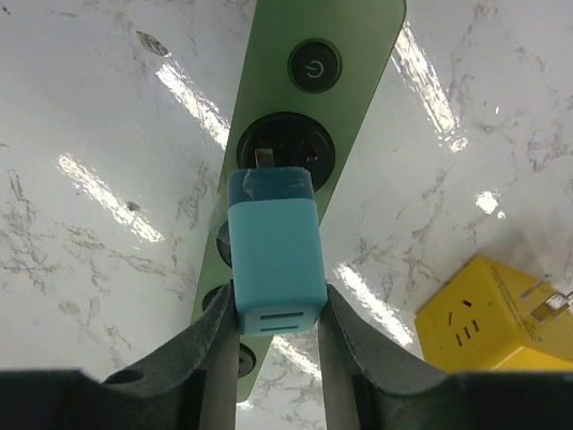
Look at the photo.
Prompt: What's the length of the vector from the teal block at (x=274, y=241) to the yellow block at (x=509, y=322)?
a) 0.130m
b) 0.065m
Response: a

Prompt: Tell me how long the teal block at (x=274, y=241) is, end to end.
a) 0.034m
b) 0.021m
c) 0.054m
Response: c

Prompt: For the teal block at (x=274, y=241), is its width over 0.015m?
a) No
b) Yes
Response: b

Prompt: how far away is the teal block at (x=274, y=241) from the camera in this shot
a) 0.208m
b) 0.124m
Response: b

